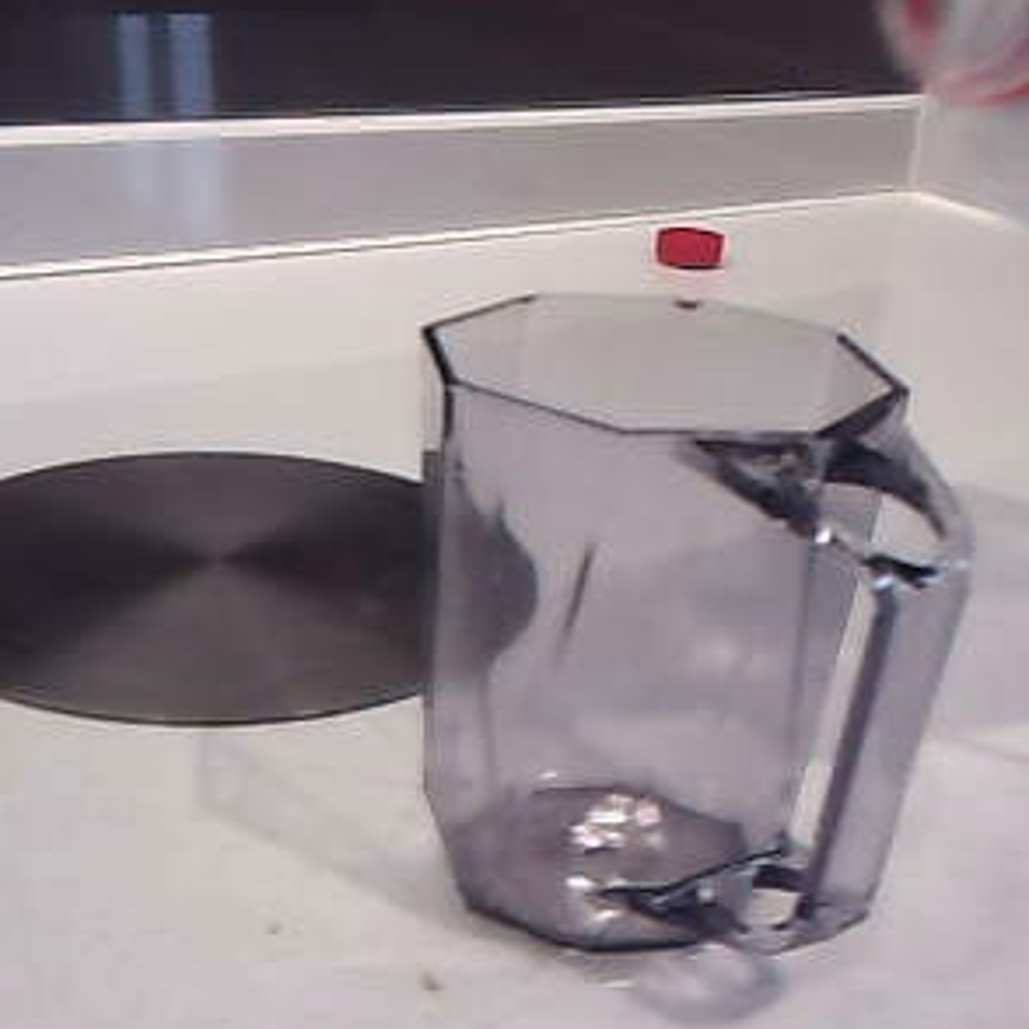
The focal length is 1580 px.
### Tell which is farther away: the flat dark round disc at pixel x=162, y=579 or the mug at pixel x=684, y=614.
The flat dark round disc is the farther one.

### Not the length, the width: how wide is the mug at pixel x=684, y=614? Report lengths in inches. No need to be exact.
Probably around 4 inches.

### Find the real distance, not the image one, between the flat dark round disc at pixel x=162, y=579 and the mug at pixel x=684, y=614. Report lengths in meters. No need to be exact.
~0.20 meters

